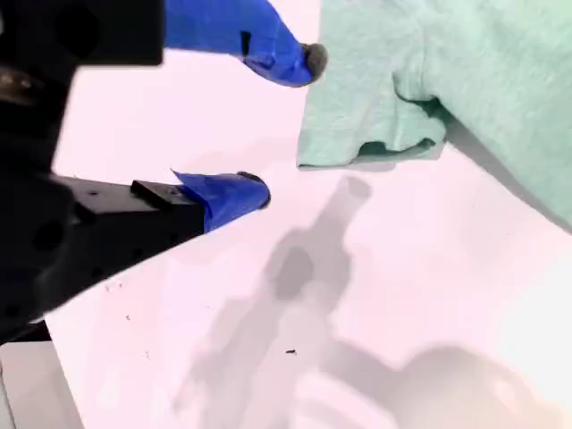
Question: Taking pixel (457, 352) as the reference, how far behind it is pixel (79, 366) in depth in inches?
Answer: In this image, pixel (79, 366) is behind pixel (457, 352) by roughly 4.8 in.

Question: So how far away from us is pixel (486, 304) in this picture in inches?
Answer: In camera coordinates, pixel (486, 304) has a depth of 4.6 in.

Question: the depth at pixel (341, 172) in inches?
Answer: The distance between the lens and pixel (341, 172) is 6.3 in.

